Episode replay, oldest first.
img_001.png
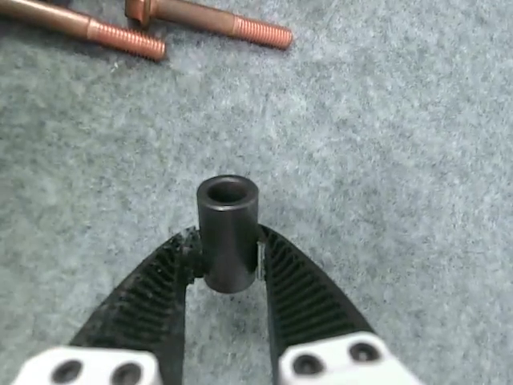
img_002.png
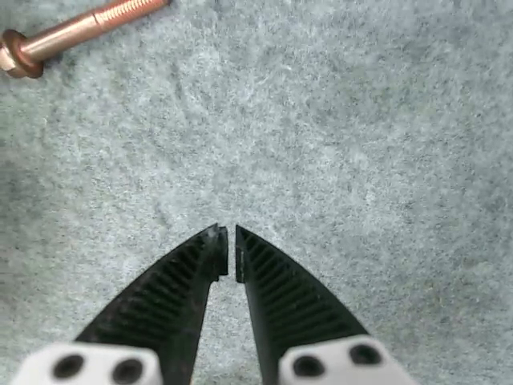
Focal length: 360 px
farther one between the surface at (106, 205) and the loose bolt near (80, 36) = the surface at (106, 205)
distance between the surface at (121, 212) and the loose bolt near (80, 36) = 0.09 meters
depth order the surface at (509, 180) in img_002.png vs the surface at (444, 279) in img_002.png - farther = the surface at (444, 279) in img_002.png
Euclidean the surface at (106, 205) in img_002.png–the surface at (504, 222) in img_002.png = 0.21 meters
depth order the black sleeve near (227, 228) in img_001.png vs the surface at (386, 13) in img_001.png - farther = the surface at (386, 13) in img_001.png
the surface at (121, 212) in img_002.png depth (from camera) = 0.19 meters
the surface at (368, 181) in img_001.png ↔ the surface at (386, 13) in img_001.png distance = 0.09 meters
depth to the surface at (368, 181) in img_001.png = 0.18 meters
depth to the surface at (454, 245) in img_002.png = 0.20 meters
